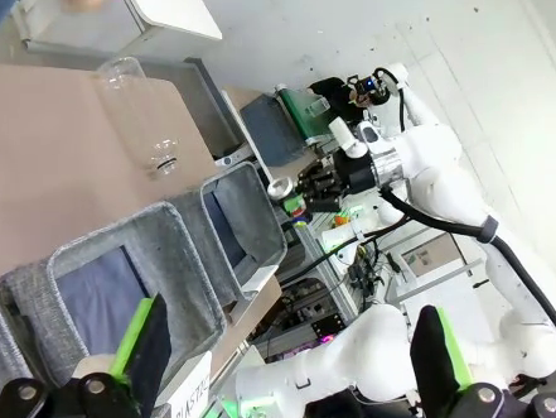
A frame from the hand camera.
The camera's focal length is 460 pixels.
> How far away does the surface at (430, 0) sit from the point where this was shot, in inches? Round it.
100
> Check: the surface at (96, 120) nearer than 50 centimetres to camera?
no
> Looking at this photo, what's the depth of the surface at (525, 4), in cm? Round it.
235
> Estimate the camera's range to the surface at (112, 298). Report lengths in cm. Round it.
61
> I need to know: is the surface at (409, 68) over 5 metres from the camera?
no
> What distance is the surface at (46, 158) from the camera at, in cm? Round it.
61
